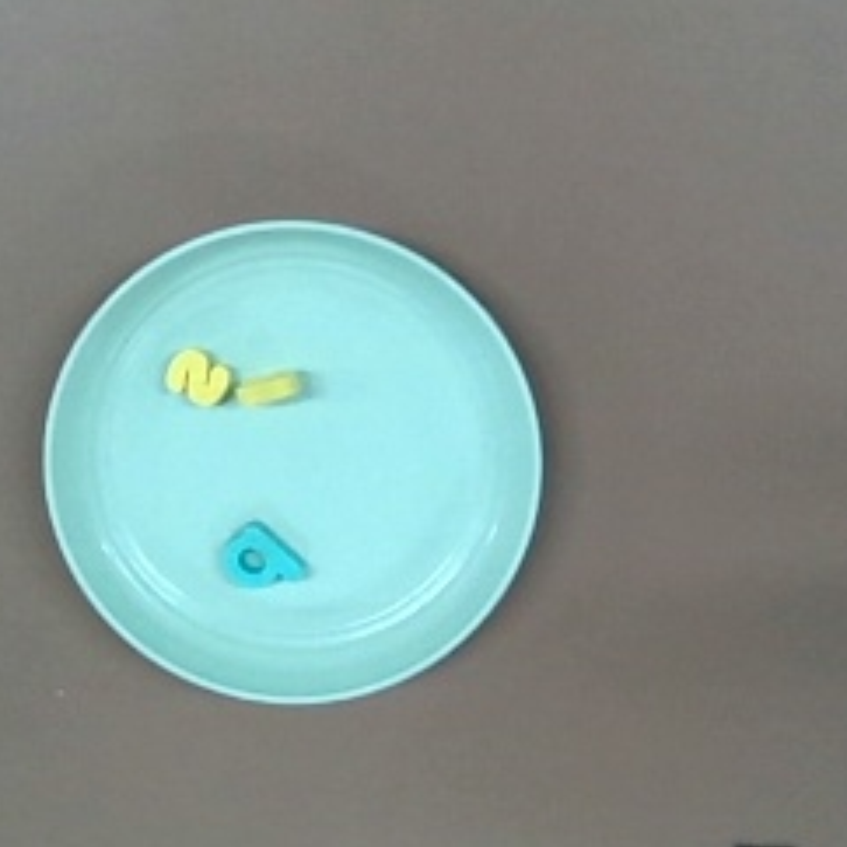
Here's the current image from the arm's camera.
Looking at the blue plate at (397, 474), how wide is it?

About 7.8 in

